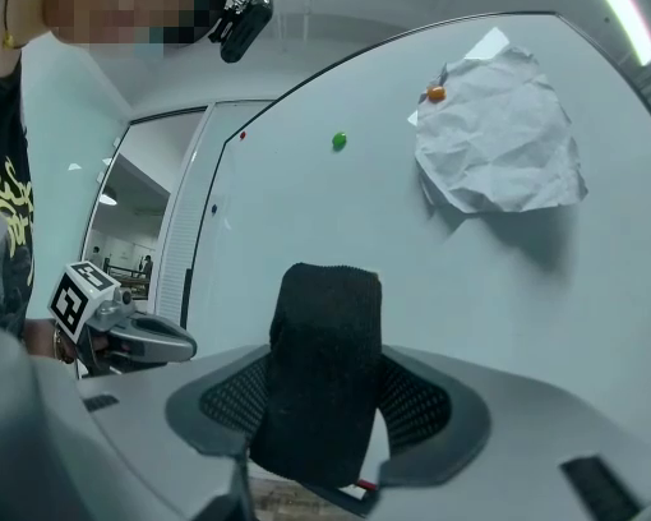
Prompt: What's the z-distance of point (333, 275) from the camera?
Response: Estimated at 4.0 in.

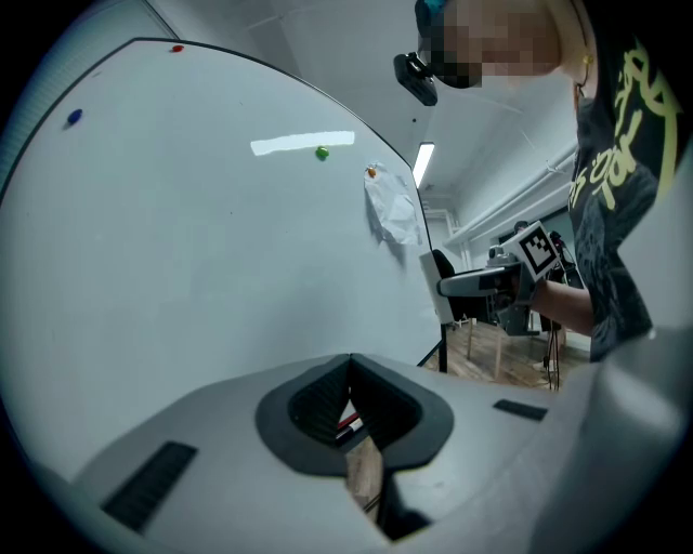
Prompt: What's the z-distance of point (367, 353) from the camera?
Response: Estimated at 11.8 in.

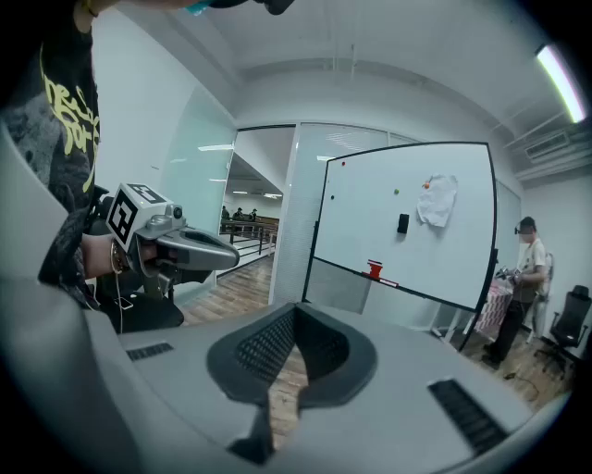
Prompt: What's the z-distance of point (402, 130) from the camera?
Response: Estimated at 46.5 in.

